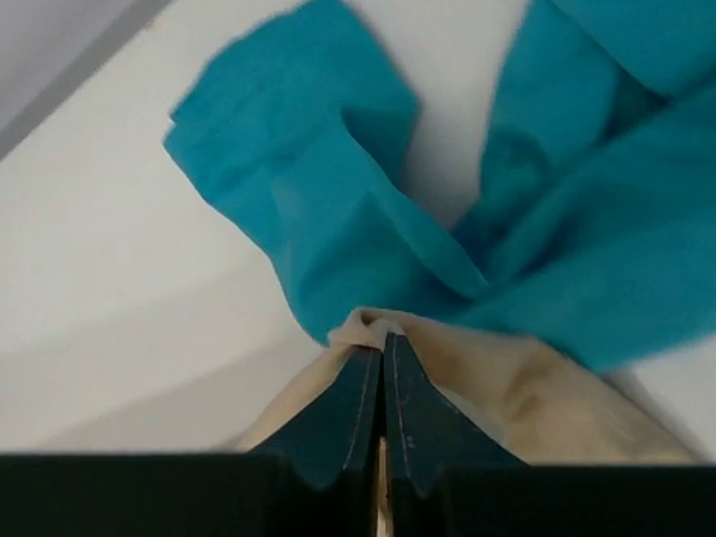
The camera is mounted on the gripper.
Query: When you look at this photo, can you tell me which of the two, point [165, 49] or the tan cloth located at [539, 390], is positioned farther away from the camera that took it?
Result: point [165, 49]
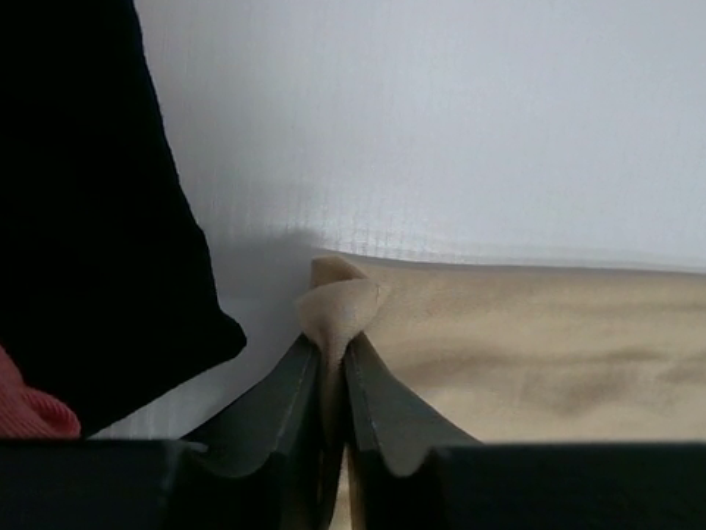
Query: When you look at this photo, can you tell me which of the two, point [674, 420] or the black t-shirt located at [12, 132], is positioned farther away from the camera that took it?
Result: point [674, 420]
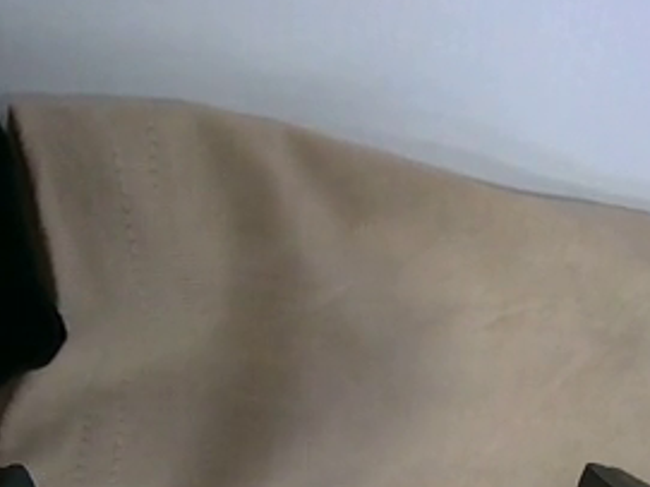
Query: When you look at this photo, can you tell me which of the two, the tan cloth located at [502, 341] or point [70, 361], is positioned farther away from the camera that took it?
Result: the tan cloth located at [502, 341]
